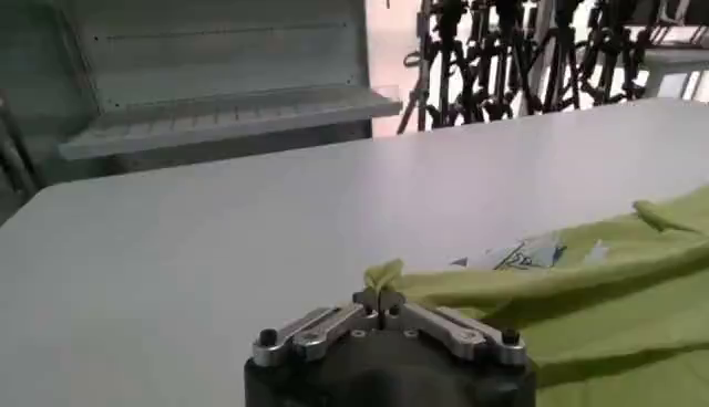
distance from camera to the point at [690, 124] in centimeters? Roughly 62.7 centimeters
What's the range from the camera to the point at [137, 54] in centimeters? Roughly 113.4 centimeters
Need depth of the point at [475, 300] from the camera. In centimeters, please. Roughly 23.6 centimeters
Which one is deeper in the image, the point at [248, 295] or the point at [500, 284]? The point at [248, 295]
